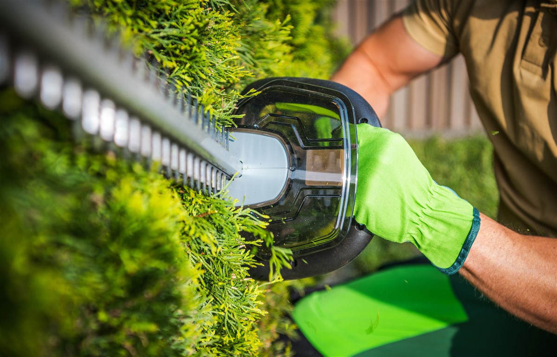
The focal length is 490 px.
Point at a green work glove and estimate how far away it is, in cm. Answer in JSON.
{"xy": [410, 200], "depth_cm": 49.7}
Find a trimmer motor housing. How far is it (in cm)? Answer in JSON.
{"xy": [301, 169], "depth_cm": 47.1}
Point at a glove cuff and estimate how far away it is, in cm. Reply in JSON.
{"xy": [445, 228], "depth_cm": 49.8}
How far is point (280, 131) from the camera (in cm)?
47.9
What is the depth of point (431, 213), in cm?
50.2
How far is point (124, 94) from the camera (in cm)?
32.4
